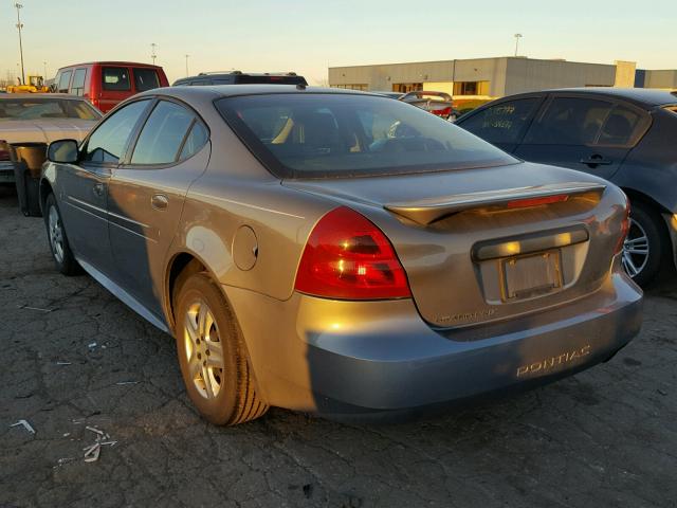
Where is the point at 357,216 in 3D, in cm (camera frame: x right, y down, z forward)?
(6, -13, 218)

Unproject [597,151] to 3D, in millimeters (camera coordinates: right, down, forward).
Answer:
(2103, -830, 5070)

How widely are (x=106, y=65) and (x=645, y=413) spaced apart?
14.1m

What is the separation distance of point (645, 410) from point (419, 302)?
1655 millimetres

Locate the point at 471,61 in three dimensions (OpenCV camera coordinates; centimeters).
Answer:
(1389, -2009, 6525)

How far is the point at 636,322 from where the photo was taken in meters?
2.79

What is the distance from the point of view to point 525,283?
94.2 inches

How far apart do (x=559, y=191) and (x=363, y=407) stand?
115 cm

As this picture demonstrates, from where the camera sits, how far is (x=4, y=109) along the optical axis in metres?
9.16

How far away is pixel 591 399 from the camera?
126 inches

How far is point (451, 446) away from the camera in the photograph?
9.14 feet

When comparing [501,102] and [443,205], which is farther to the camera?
[501,102]

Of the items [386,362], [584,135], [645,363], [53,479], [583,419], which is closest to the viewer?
[386,362]

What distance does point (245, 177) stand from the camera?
2.68 m

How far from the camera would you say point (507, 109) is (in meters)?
5.99

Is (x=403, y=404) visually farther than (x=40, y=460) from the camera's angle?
No

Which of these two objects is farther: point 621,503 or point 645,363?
point 645,363

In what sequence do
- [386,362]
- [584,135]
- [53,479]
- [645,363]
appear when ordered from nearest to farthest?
1. [386,362]
2. [53,479]
3. [645,363]
4. [584,135]

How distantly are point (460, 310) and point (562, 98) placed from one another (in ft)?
13.0

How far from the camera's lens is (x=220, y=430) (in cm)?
289

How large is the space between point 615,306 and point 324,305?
4.36 ft

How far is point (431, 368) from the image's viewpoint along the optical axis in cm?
214

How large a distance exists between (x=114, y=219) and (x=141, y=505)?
6.08ft
